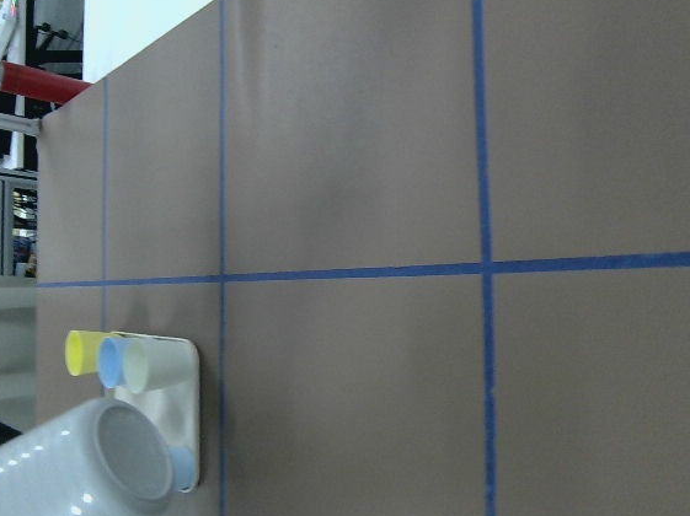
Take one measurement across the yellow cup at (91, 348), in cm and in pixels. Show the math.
True span ≈ 7.0 cm
Edges: (91, 331), (91, 372)
Span in pixels = 372 - 331 = 41 px
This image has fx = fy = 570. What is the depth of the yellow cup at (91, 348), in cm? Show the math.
Depth = focal length × true span / span in pixels = 570 × 7.0 / 41 = 97.3 cm
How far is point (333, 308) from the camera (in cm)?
61.9
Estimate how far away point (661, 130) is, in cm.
38.7
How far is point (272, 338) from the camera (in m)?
0.699
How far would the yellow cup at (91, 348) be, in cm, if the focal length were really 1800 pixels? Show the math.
Depth = focal length × true span / span in pixels = 1800 × 7.0 / 41 = 307.3 cm
